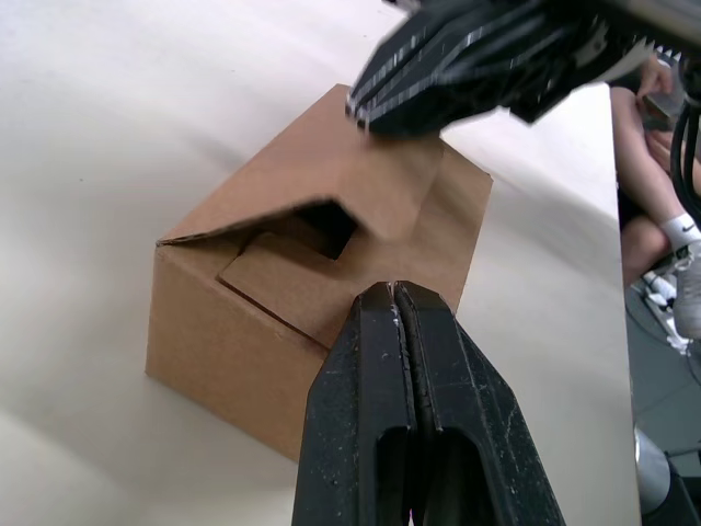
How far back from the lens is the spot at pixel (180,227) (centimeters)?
9.2 cm
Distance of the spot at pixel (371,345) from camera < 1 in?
no
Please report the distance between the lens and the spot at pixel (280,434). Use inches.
4.7 in
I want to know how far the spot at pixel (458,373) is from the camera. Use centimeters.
6.3 cm
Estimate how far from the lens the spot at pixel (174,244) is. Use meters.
0.091 m
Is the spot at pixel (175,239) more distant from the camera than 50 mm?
yes
